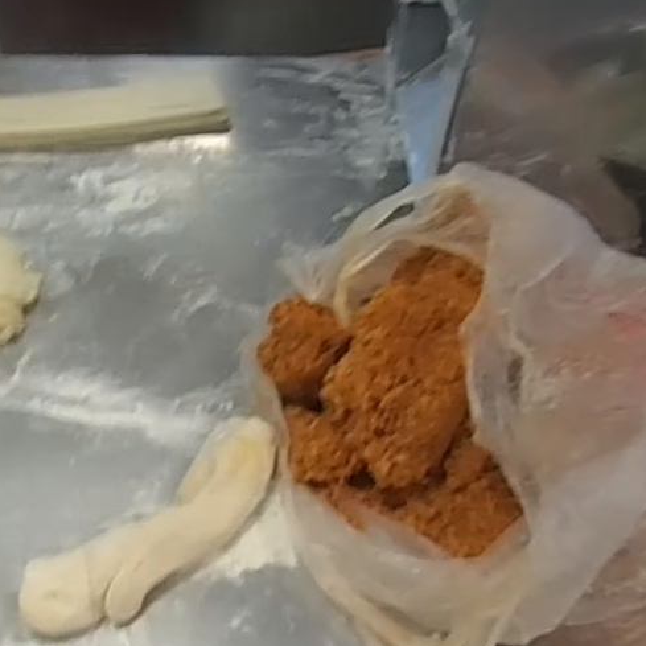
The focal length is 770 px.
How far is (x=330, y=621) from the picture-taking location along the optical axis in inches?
22.17

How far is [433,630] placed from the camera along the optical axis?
0.543 m

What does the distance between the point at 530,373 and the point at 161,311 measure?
374 mm

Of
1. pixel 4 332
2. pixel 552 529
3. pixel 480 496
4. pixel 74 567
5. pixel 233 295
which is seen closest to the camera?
pixel 552 529

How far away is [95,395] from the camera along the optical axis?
68.7 cm

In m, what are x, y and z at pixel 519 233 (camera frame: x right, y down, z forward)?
(0.141, -0.066, 0.580)

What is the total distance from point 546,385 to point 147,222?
49.9 centimetres

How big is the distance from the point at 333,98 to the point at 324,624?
0.750m

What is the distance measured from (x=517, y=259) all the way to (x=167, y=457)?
32.3 cm

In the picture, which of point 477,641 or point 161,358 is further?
point 161,358

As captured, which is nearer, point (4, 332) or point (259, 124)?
point (4, 332)

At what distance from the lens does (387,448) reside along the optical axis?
58.6 centimetres

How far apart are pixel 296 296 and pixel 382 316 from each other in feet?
0.298

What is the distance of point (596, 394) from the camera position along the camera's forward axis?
0.532 meters

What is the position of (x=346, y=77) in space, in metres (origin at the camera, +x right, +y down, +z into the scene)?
(0.033, -0.367, 1.153)

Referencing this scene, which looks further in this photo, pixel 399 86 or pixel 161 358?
pixel 399 86

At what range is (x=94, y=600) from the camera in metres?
0.534

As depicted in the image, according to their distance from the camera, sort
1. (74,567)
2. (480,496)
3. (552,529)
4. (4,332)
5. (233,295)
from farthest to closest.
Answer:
(233,295), (4,332), (480,496), (74,567), (552,529)

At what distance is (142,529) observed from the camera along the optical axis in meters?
0.553

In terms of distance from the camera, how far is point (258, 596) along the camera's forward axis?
1.890ft

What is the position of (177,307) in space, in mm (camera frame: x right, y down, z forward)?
(-150, -17, 782)

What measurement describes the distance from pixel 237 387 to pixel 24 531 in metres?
0.220

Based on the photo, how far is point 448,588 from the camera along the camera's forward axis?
0.543 m
